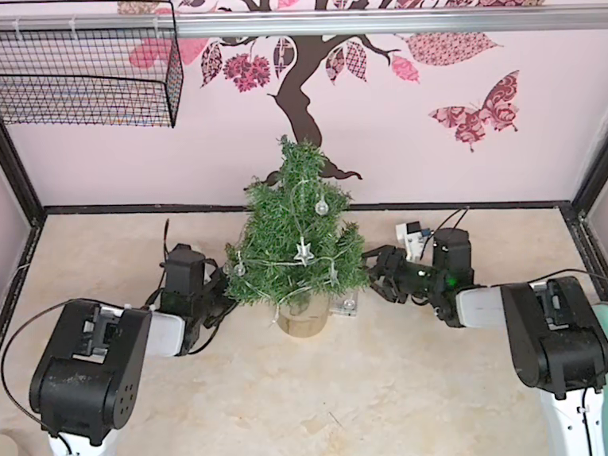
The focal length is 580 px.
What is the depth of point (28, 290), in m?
1.104
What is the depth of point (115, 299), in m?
1.095
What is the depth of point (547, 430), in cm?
68.5
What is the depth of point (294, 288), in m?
0.864
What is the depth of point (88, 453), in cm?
58.8
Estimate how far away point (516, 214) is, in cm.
123.0
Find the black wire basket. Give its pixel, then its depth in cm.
(89, 76), 81.7 cm
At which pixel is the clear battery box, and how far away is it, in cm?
(346, 311), 105.9 cm
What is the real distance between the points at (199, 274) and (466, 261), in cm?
42.9
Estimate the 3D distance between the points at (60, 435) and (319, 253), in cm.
42.7
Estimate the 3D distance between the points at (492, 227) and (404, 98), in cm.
34.1
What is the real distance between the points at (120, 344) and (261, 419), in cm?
40.6
